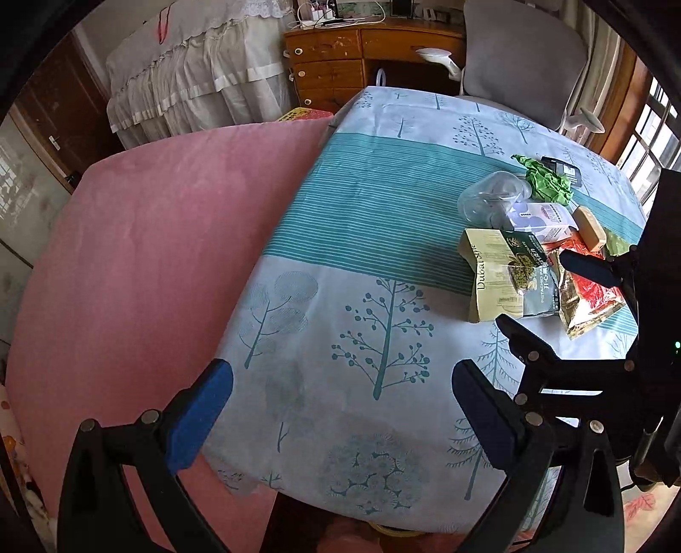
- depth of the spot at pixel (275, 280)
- 0.252 m
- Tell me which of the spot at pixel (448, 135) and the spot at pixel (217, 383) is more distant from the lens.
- The spot at pixel (448, 135)
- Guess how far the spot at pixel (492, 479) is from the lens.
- 0.149 m
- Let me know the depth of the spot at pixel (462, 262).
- 0.237 m
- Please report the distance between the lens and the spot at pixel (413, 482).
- 0.161 m
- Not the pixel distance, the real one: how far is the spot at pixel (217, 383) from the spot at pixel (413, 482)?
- 0.174 m
